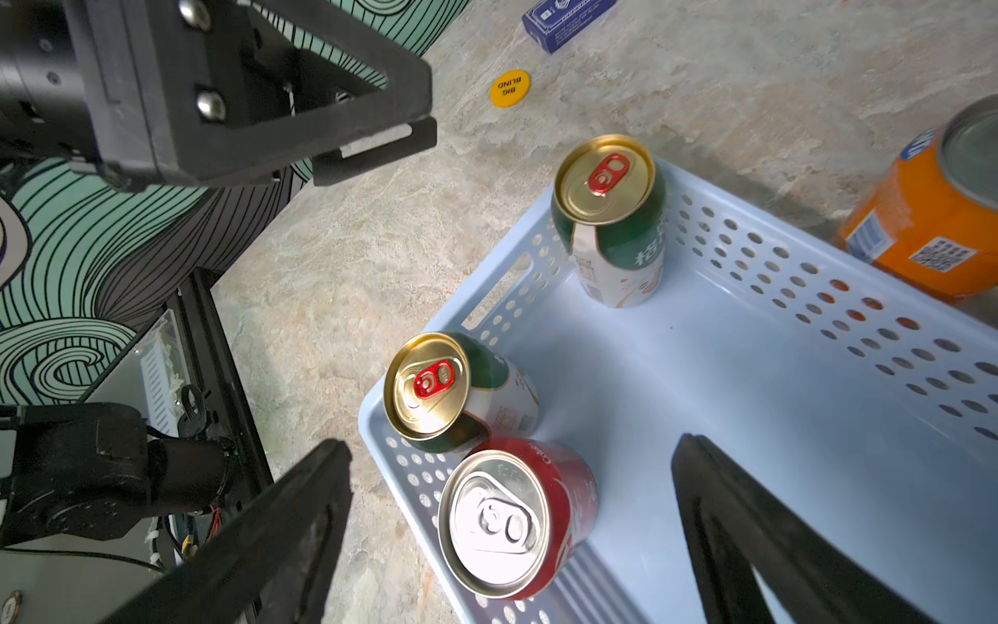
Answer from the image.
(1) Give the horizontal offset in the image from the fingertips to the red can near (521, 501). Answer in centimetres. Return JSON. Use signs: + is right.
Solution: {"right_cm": 0.6}
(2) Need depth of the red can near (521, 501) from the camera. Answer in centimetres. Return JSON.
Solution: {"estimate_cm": 15.6}
